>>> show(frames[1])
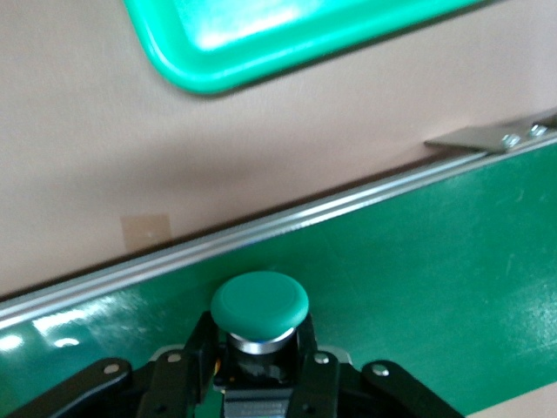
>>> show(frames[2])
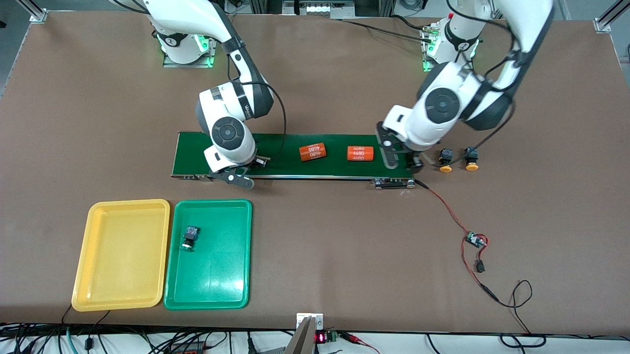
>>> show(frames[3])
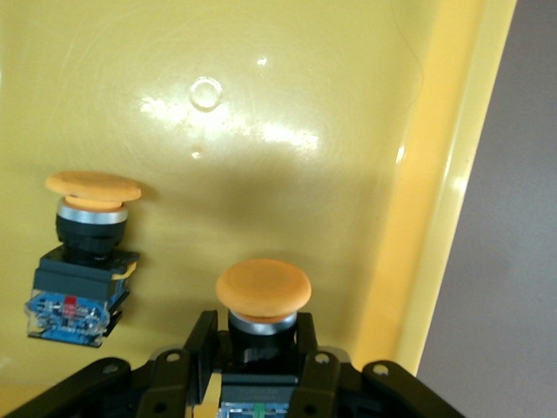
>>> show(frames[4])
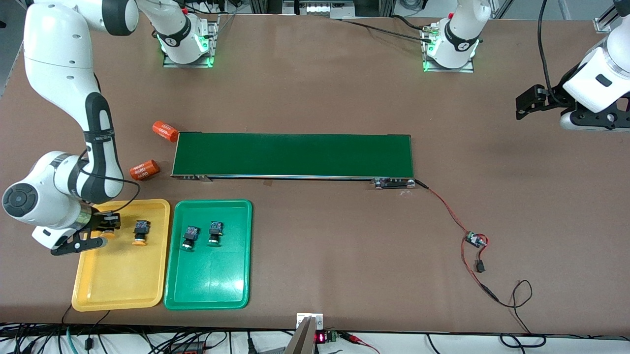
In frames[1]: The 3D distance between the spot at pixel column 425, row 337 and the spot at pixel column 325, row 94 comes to 150 millimetres.
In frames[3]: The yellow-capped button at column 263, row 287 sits 136 millimetres from the camera.
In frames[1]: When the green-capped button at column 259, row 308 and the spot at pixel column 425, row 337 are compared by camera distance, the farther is the spot at pixel column 425, row 337.
